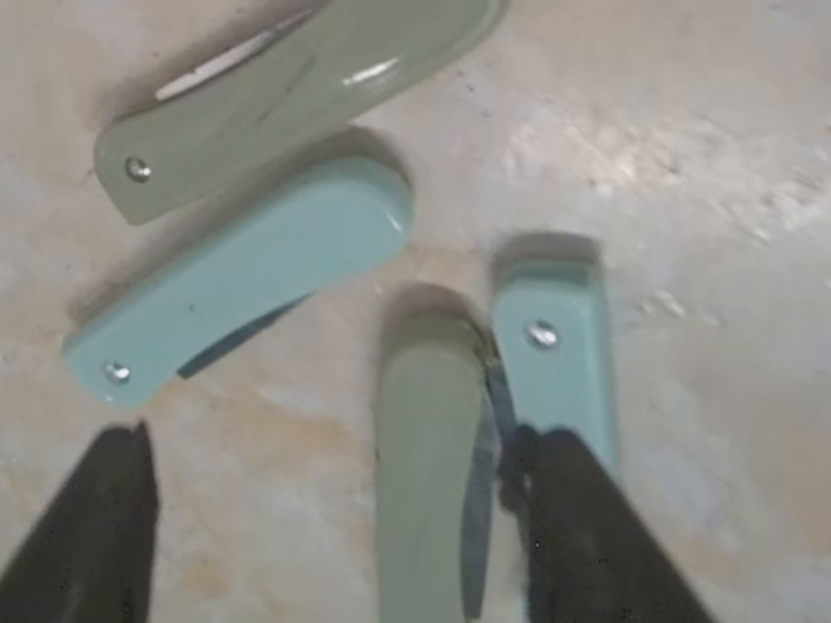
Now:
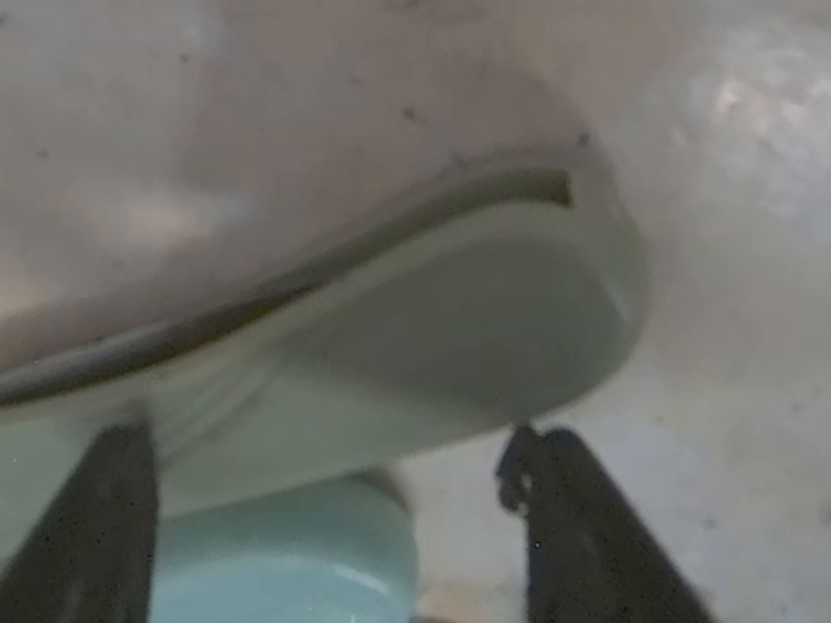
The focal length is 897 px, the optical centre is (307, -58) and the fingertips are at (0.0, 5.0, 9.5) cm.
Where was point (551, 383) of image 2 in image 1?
[457, 40]
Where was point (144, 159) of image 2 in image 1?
out of view
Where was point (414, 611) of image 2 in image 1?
[418, 274]
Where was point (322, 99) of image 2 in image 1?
out of view
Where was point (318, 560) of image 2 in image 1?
[349, 189]
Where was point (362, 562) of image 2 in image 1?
[377, 203]
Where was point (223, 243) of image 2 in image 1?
out of view
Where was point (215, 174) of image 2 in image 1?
out of view
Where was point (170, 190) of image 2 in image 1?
out of view
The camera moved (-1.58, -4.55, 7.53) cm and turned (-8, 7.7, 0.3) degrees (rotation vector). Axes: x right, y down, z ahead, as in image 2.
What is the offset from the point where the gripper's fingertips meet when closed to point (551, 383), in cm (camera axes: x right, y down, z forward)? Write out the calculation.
In image 1: (457, 40)
Lens distortion: small
Corrected for the turn = (457, 40) rotated by (8, -7.7, -0.3) degrees = (335, -87)
Shift in y = -87 - 383 = -470 px
Pixels from centre = -87 - (-58) = -29 px
Depth = (focal length * move down - pixels from centre * move ahead) / shift = (897 * (-4.55) - (-29) * 7.53) / (-470) = (-4081.35 - (-218.37)) / (-470) = -3862.98 / (-470) = 8.2 cm
Right of the camera ~ 2.2 cm
Down from the camera ~ 3.8 cm
Offset = (right, down, depth) - fingertips = (2.2, 3.8, 8.2) - (0.0, 5.0, 9.5) = (2.2, -1.2, -1.3) cm
Is that point where the fingertips would close? maybe
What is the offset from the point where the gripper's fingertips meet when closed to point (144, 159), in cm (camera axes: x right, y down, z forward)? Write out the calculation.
In image 1: out of view, so can't triangulate
Estimated depth ~ 9.2 cm
Right of the camera = (x - centre x) * depth / focal length = (144 - 307) * 9.2 / 897 = -1.7 cm
Down from the camera = (y - centre y) * depth / focal length = (159 - (-58)) * 9.2 / 897 = 2.2 cm
Offset = (right, down, depth) - fingertips = (-1.7, 2.2, 9.2) - (0.0, 5.0, 9.5) = (-1.7, -2.8, -0.3) cm
Is that point where the fingertips would close? no
